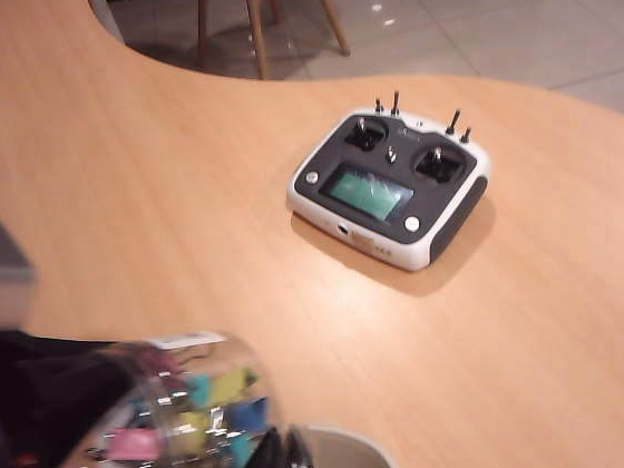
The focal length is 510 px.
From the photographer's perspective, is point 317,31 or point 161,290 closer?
point 161,290

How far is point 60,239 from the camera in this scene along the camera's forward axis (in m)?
0.570

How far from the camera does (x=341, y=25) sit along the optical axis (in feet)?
7.557

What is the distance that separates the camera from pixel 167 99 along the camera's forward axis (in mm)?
720

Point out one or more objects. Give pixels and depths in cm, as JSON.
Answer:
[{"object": "paper box", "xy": [381, 467], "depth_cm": 34.0}, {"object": "jar", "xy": [176, 423], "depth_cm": 20.8}]

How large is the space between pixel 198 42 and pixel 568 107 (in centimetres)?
190.2

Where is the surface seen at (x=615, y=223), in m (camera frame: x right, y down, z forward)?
(0.291, -0.010, 0.481)

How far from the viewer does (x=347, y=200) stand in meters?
0.489

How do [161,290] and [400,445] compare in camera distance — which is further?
[161,290]

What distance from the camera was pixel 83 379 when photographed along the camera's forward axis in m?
0.235

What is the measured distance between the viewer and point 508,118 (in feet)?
1.962

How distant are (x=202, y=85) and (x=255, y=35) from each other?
1.240m

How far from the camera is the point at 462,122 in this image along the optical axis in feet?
1.989

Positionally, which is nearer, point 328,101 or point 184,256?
point 184,256

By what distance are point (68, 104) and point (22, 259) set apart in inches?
25.54

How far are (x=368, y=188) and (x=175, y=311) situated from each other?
219 mm

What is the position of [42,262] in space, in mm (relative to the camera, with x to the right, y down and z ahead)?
(-286, 30, 551)

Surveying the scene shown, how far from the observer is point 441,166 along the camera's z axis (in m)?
0.488
